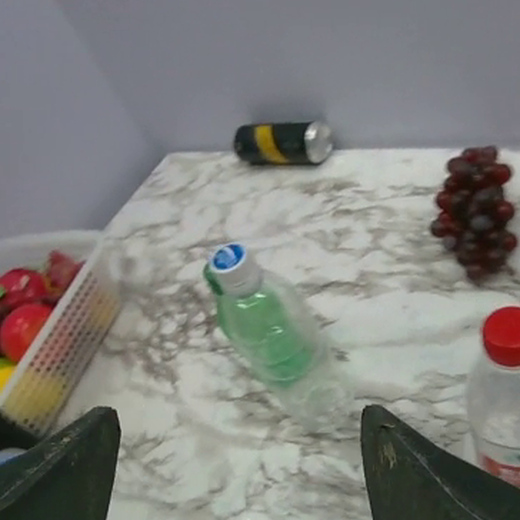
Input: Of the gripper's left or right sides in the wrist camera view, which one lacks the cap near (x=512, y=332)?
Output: left
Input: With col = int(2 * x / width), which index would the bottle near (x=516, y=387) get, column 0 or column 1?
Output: column 1
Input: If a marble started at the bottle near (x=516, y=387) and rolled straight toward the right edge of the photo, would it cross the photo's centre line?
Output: no
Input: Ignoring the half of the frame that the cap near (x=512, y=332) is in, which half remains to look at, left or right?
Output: left
